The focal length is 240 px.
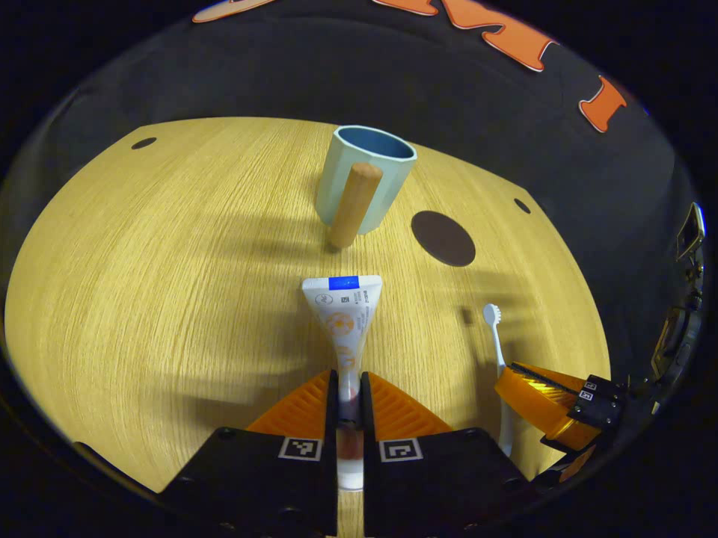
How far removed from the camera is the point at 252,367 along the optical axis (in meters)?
0.144

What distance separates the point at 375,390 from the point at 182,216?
25.0cm

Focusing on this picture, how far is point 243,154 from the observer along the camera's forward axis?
27.6cm

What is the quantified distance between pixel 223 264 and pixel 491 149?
574 mm

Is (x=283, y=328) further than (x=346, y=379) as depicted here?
Yes

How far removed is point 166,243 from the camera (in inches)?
6.81

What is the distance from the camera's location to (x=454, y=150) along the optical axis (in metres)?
0.449

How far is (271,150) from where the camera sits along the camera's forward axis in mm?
296

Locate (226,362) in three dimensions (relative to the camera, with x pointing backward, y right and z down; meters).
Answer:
(-0.140, -0.093, 0.076)

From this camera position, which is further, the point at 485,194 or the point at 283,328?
the point at 485,194

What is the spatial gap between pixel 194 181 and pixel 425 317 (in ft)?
1.033

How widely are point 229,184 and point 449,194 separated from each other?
1.035 ft

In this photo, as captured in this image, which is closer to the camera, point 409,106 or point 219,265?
point 219,265

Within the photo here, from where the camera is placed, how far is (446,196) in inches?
13.34

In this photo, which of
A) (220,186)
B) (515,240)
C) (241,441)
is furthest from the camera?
(515,240)

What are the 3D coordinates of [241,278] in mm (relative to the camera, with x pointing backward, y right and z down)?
(-179, -96, 8)

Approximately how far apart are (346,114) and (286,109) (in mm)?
122

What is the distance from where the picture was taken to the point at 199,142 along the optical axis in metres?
0.279

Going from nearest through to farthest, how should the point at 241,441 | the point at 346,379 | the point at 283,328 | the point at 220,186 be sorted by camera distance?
the point at 241,441, the point at 346,379, the point at 283,328, the point at 220,186

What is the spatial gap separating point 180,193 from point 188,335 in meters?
0.189

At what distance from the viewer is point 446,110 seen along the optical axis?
1.144 ft

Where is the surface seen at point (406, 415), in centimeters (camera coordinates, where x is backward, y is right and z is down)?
(-8.9, 2.3, 7.5)

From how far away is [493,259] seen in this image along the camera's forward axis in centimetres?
28.6
